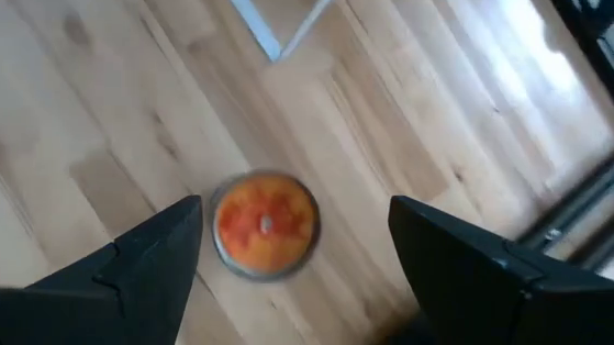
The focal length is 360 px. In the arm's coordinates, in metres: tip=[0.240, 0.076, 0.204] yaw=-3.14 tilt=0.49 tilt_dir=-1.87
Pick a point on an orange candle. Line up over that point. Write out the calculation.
Orange candle: at (267, 223)
Where the gripper would land: (253, 194)
Error right in the picture ~ 0.011 m
Error up in the picture ~ -0.021 m
Picture right, in the arm's axes = (cos(yaw), sin(yaw)) = (cos(-3.14), sin(-3.14)) = (-1.000, -0.002)
Picture up, in the arm's axes = (-sin(yaw), cos(yaw)) = (0.002, -1.000)
Move = error right * picture right + error up * picture up = 0.011 * (-1.000, -0.002) + (-0.021) * (0.002, -1.000) = (-0.011, 0.021) m
Target = tip + move = (0.240, 0.076) + (-0.011, 0.021) = (0.229, 0.097) m
Distance to move = sqrt((-0.011)**2 + 0.021**2) = 0.024 m
Lined up before moving (within 0.02 m)? 0.024 >= 0.02, so no
